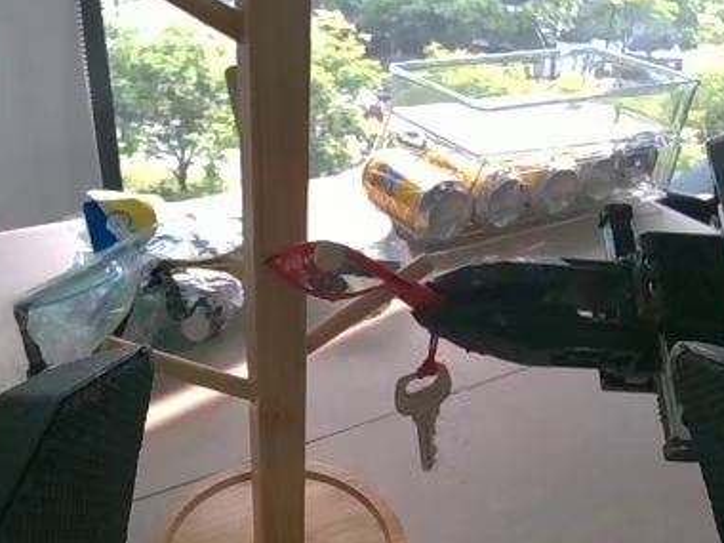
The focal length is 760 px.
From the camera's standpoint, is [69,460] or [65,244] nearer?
[69,460]

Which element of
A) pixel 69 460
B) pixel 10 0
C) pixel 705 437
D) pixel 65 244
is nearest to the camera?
pixel 69 460

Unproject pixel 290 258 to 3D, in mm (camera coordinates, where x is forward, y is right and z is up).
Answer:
(263, -25, 4)

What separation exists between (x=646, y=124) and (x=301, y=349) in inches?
28.02

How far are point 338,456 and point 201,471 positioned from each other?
0.078 m

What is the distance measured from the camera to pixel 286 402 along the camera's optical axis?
0.305 metres

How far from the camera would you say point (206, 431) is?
0.442 m

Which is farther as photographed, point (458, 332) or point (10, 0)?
point (10, 0)

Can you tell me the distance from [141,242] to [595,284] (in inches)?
14.78

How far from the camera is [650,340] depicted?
0.249m

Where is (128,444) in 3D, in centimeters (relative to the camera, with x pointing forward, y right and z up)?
(9.1, -2.9, -2.2)

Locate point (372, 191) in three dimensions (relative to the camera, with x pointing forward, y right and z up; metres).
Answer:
(0.738, 0.010, 0.076)

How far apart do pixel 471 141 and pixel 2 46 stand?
513 millimetres

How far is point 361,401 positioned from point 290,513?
0.153 metres

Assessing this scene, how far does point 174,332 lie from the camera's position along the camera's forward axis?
1.622 feet

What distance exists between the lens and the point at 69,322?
0.471 meters

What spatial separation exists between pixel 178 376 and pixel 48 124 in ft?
2.225

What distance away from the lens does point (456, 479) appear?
0.413 metres

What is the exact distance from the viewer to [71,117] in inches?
34.83

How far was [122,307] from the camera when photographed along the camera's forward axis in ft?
1.572

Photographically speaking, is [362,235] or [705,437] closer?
[705,437]

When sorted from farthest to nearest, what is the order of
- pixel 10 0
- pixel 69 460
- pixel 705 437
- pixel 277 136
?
pixel 10 0 → pixel 277 136 → pixel 705 437 → pixel 69 460

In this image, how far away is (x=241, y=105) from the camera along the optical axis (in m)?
0.258
